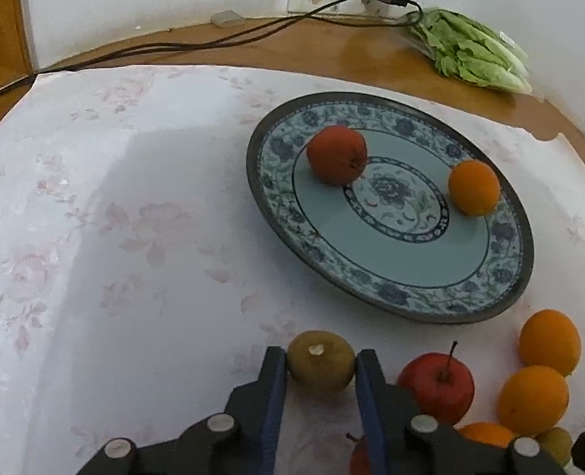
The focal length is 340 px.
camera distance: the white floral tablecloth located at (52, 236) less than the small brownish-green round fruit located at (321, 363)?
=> no
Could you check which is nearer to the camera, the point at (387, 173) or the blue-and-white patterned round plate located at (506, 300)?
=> the blue-and-white patterned round plate located at (506, 300)
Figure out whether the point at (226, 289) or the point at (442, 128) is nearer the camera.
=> the point at (226, 289)
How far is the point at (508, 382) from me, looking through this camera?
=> 119 mm
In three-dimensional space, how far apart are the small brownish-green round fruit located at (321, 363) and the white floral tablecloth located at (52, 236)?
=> 142 mm
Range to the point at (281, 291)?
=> 146 mm
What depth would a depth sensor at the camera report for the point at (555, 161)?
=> 292 mm
